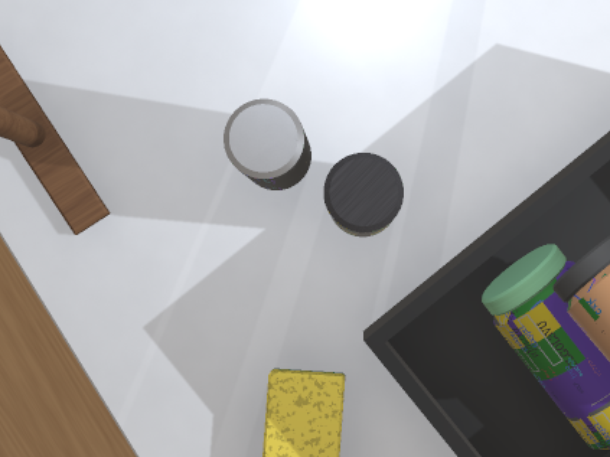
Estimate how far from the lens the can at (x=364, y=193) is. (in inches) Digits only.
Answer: 31.8
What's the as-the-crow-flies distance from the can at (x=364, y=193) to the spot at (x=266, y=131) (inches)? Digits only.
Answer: 3.0
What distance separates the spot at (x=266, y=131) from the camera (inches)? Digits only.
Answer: 32.0
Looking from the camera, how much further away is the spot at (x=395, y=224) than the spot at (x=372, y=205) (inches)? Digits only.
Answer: 5.2
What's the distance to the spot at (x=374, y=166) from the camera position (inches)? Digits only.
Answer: 31.8
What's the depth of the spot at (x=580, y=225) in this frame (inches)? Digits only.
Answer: 36.7
